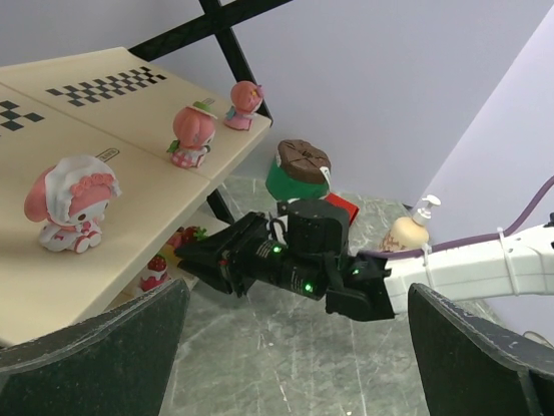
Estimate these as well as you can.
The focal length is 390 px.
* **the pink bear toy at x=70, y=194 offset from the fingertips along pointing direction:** 83 mm
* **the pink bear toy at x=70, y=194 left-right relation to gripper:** Left
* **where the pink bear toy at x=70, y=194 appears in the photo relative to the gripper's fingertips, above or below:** Above
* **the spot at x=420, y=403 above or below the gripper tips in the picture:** Below
